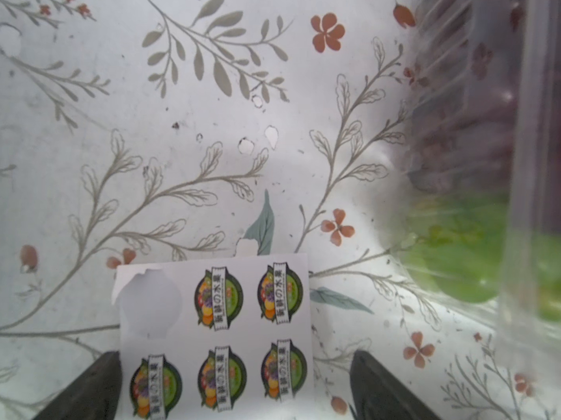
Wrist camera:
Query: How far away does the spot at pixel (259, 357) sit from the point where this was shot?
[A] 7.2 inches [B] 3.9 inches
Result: B
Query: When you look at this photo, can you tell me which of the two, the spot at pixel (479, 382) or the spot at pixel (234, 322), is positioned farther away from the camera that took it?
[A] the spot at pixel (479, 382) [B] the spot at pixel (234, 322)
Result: A
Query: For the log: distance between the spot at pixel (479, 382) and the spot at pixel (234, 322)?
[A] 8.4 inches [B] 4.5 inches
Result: B
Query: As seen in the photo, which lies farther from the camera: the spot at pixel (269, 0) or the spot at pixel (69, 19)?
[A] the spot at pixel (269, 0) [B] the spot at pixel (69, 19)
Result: A
